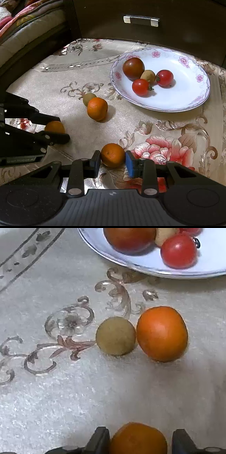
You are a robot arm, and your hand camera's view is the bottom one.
Input: How much is the width of the small tan-green longan near (116,341), in cm? Leave out the unit.
Output: 2.6
Input: Which of the small tan-green longan near (116,341) and the tan longan near (166,229) is at the front, depth-wise?
Output: small tan-green longan
